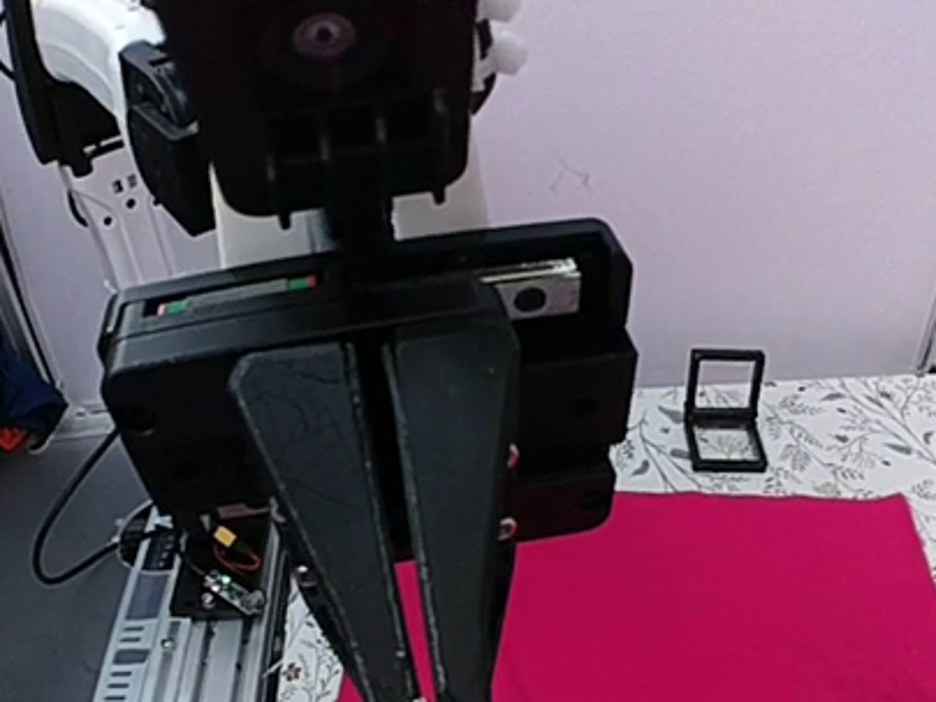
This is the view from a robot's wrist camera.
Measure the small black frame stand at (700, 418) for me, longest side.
109 mm
